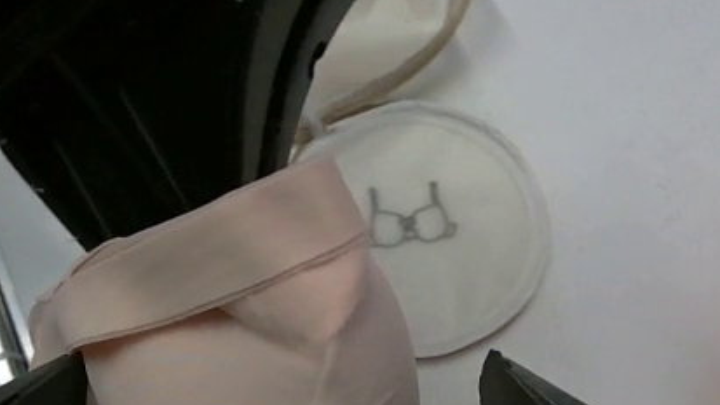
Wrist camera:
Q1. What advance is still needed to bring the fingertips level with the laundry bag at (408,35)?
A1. About 29.0 centimetres.

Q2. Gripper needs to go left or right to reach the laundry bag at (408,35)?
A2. Right.

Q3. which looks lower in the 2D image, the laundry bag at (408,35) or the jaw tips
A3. The jaw tips.

